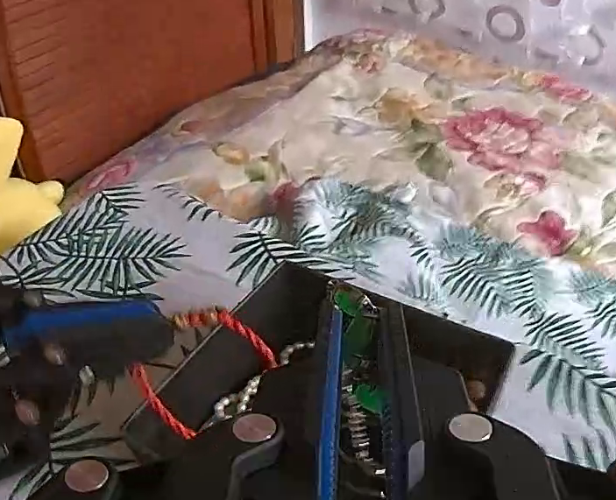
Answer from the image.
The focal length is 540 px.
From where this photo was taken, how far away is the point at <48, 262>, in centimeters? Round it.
about 39 cm

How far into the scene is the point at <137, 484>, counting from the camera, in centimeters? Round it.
about 7 cm

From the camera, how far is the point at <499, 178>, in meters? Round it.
about 0.92 m

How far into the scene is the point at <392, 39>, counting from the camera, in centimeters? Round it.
about 135 cm

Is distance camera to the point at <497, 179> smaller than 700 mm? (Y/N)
N

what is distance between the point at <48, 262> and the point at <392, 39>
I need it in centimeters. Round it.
about 120 cm

